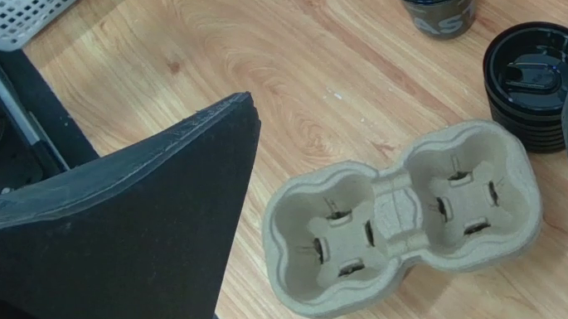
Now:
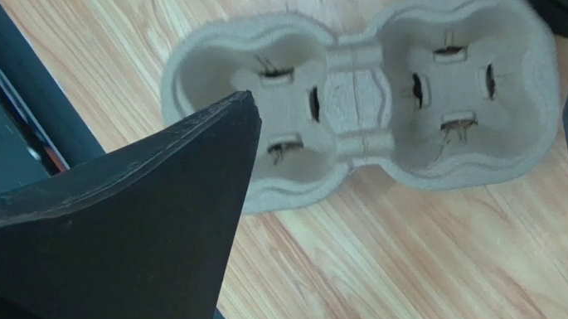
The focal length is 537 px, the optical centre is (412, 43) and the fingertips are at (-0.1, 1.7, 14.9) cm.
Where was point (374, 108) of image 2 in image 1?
[410, 214]
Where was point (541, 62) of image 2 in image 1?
[518, 161]
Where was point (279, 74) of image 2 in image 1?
[342, 216]
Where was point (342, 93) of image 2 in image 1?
[386, 208]
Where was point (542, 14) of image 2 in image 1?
[512, 131]
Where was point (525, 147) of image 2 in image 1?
[521, 223]
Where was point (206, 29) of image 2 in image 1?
[289, 183]
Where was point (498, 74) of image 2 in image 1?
[496, 184]
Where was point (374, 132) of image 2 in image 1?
[413, 234]
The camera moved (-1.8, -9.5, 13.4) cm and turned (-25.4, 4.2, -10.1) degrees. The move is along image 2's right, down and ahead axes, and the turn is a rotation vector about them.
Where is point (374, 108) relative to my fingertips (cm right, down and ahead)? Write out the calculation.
In image 1: (410, 214)
Lens distortion: small
Without the rotation = (410, 214) rotated by (25.4, -4.2, 10.1) degrees = (363, -35)
Shift in y = -35 - 108 = -143 px
Pixels from centre = -35 - 43 = -78 px
Depth = (focal length * move down - pixels from centre * move ahead) / shift = (537 * (-9.5) - (-78) * 13.4) / (-143) = (-5101.5 - (-1045.2)) / (-143) = -4056.3 / (-143) = 28.4 cm
Right of the camera = (x - centre x) * depth / focal length = (374 - 412) * 28.4 / 537 = -2.0 cm
Down from the camera = (y - centre y) * depth / focal length = (108 - 43) * 28.4 / 537 = 3.4 cm
Offset = (right, down, depth) - fingertips = (-2.0, 3.4, 28.4) - (-0.1, 1.7, 14.9) = (-1.9, 1.7, 13.5) cm
Is that point where the fingertips would close? no
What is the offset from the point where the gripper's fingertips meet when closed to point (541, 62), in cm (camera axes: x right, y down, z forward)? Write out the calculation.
In image 1: (518, 161)
Lens distortion: small
Without the rotation = (518, 161) rotated by (25.4, -4.2, 10.1) degrees = (476, -67)
Shift in y = -67 - 62 = -129 px
Pixels from centre = -67 - 43 = -110 px
Depth = (focal length * move down - pixels from centre * move ahead) / shift = (537 * (-9.5) - (-110) * 13.4) / (-129) = (-5101.5 - (-1474)) / (-129) = -3627.5 / (-129) = 28.1 cm
Right of the camera = (x - centre x) * depth / focal length = (541 - 412) * 28.1 / 537 = 6.8 cm
Down from the camera = (y - centre y) * depth / focal length = (62 - 43) * 28.1 / 537 = 1.0 cm
Offset = (right, down, depth) - fingertips = (6.8, 1.0, 28.1) - (-0.1, 1.7, 14.9) = (6.9, -0.7, 13.2) cm
Is that point where the fingertips would close? no
